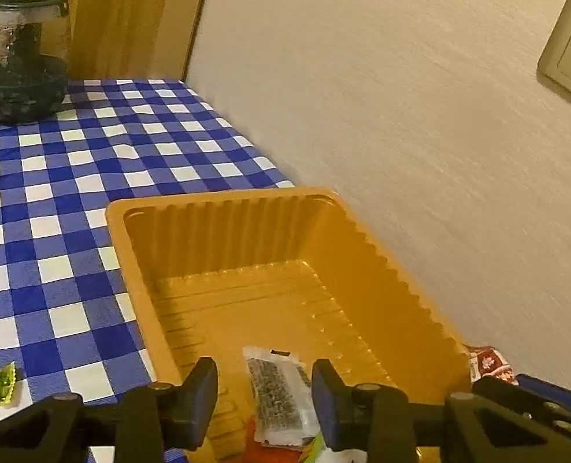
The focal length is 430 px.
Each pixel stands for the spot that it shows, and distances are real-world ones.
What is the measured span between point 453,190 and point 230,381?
243mm

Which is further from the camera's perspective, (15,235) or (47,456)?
(15,235)

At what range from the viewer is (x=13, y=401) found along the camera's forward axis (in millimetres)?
217

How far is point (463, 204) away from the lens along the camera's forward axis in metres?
0.351

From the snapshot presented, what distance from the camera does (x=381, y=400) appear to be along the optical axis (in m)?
0.092

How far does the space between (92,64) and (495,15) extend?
550 millimetres

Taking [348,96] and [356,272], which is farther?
[348,96]

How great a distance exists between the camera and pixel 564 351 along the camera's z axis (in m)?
0.287

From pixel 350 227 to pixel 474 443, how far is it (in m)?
0.306

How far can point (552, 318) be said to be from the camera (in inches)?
11.61

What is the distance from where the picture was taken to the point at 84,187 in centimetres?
40.1

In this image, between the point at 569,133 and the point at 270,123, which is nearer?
the point at 569,133

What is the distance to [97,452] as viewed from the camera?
212mm

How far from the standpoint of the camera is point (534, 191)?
29.7 cm

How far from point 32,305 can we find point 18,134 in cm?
27.1

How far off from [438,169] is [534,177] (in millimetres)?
93

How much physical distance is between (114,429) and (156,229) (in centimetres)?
24.2

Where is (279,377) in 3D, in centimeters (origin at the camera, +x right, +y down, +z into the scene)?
(-0.3, 9.2, 26.2)

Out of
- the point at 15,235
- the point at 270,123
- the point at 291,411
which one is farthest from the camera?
the point at 270,123

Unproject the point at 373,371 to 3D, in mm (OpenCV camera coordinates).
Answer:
(71, 110, 326)

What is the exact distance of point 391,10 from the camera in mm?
370

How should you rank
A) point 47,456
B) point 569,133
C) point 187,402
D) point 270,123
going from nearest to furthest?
point 47,456 < point 187,402 < point 569,133 < point 270,123

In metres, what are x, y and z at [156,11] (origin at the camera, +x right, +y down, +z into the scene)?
(-0.193, -0.344, 0.584)
